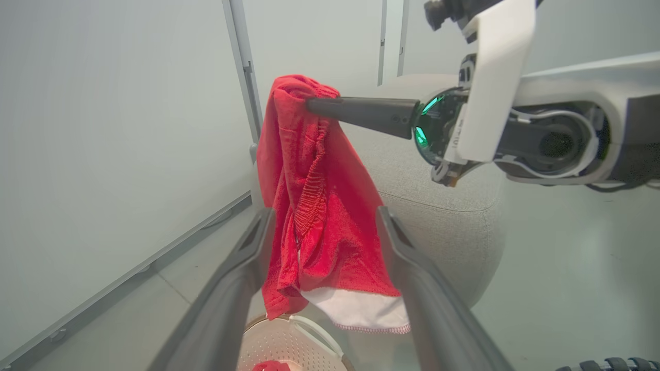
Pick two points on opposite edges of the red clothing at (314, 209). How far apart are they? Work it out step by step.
Physical span ≈ 18.3 cm
Opposite edges: (290, 75), (329, 286)
Span in the image = √((329 − 290)² + (286 − 75)²) = 215 px
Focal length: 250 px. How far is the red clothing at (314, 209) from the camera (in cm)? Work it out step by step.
Depth = focal length × physical span ÷ span in the image = 250 × 18.3 ÷ 215 = 21.3 cm
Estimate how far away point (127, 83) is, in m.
0.541
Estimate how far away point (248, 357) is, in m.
0.451
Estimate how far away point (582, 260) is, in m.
0.692
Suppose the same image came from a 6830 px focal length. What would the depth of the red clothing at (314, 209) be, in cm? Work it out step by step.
Depth = focal length × physical span ÷ span in the image = 6830 × 18.3 ÷ 215 = 581.3 cm
